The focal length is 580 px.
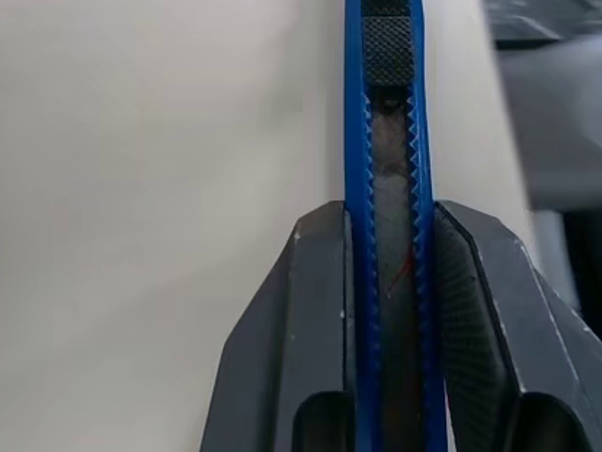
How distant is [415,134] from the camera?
97 mm

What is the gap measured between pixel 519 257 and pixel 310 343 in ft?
0.095

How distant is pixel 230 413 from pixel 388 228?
0.137ft

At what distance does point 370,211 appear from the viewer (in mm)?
93

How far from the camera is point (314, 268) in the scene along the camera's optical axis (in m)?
0.073

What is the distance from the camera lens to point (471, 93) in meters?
0.125

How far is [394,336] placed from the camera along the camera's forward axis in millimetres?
88

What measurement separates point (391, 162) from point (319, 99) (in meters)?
0.032

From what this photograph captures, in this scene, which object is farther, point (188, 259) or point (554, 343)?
point (188, 259)

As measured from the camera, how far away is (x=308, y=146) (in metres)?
0.119

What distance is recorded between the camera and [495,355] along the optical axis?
0.062 meters

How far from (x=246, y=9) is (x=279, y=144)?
0.033 metres

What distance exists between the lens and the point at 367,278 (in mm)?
89

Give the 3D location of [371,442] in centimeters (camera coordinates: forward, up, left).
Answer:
(8.5, -3.1, -1.0)

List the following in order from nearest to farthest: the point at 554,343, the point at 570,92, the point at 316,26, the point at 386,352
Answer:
the point at 554,343 < the point at 386,352 < the point at 316,26 < the point at 570,92

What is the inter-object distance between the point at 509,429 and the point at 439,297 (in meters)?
0.026

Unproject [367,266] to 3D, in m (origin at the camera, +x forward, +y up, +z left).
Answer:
(0.090, -0.006, -0.010)

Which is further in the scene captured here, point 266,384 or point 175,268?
point 175,268

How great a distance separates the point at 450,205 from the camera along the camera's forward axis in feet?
0.289

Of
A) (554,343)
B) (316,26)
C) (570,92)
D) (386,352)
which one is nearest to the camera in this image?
(554,343)

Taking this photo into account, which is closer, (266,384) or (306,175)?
(266,384)

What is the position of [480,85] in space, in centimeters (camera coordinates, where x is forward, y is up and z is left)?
(12.5, 3.2, -4.1)
